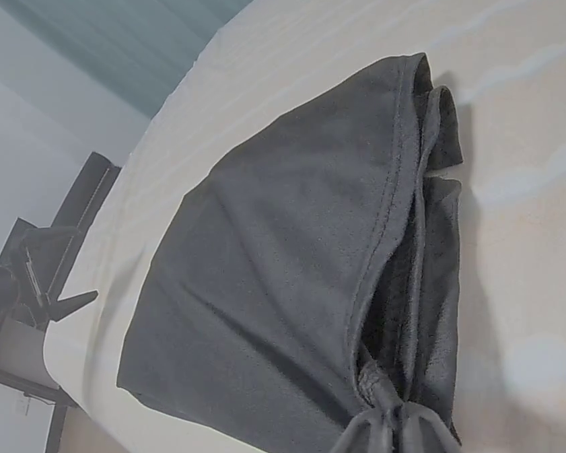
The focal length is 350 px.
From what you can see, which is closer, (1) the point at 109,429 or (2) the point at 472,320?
(2) the point at 472,320

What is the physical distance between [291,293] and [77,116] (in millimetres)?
2742

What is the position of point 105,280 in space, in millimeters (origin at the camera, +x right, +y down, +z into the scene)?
(-320, 93, 618)

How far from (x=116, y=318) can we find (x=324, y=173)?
0.397m

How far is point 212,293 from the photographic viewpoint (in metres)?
0.232

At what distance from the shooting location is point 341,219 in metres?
0.162

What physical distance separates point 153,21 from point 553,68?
2307 millimetres

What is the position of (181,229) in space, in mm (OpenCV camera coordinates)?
(-95, 2, 330)

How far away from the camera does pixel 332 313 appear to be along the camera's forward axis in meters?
0.143

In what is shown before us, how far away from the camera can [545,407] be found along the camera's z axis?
80mm

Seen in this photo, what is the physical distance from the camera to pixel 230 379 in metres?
0.185

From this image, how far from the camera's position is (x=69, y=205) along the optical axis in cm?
227.1

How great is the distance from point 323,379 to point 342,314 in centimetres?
3.2

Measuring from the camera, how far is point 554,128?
12.0 centimetres

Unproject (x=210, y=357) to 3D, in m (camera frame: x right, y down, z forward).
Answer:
(-0.045, 0.077, 0.206)

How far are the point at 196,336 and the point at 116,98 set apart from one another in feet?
9.141

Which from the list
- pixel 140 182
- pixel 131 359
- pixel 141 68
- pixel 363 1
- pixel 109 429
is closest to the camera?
pixel 131 359

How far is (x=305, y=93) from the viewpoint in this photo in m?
0.341

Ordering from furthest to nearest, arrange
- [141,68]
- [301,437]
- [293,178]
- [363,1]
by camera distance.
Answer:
[141,68] > [363,1] > [293,178] > [301,437]

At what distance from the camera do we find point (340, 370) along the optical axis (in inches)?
5.24

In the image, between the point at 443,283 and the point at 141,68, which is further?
the point at 141,68

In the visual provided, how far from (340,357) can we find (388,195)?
7.1 centimetres

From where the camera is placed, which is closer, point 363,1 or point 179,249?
point 179,249
